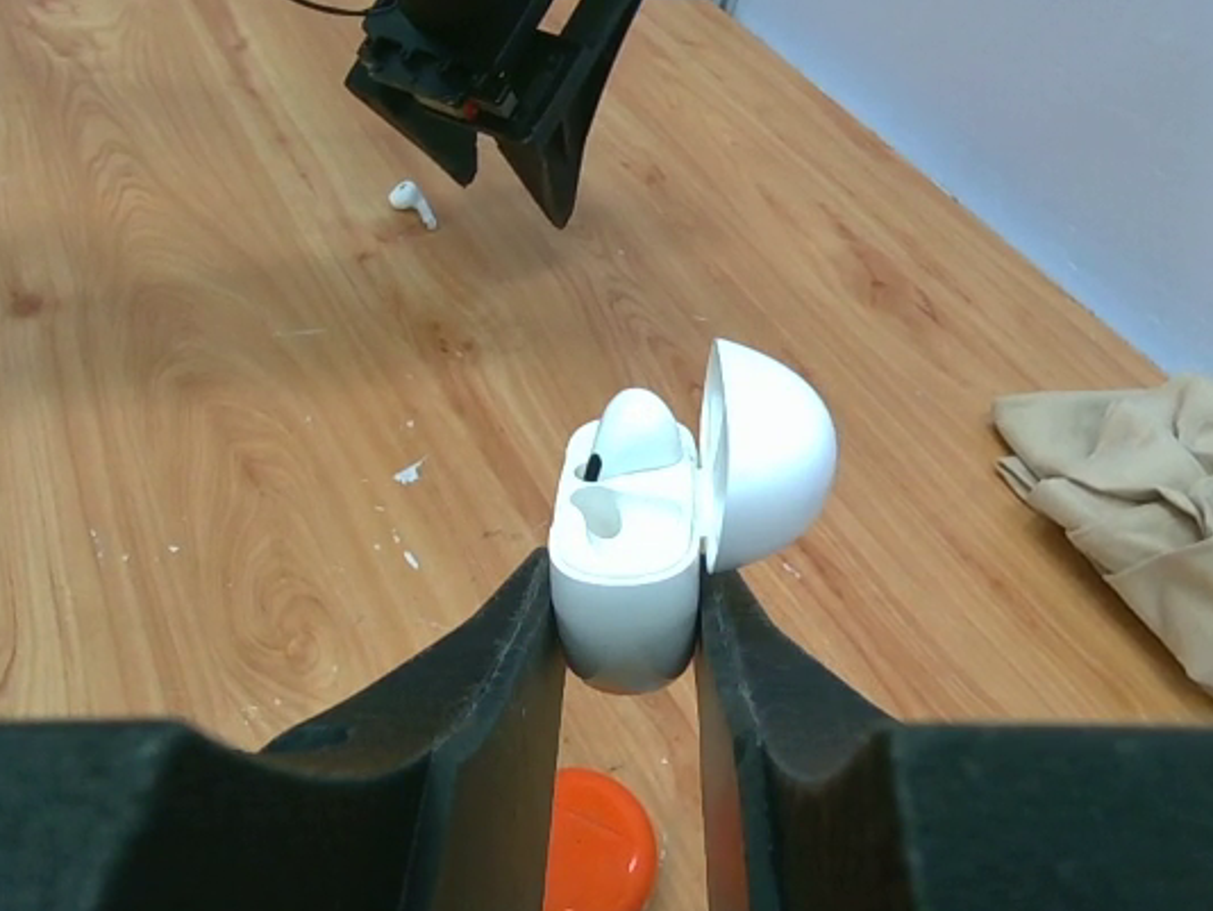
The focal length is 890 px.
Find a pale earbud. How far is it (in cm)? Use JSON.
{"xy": [639, 435], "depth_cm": 13.3}
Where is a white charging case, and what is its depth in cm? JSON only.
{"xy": [634, 537], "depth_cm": 11.8}
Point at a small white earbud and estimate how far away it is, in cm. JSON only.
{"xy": [407, 196], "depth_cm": 46.8}
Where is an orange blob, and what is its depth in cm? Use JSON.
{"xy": [603, 839], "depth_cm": 25.0}
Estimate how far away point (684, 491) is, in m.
0.126
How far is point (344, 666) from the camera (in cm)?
28.7
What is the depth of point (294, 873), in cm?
4.3
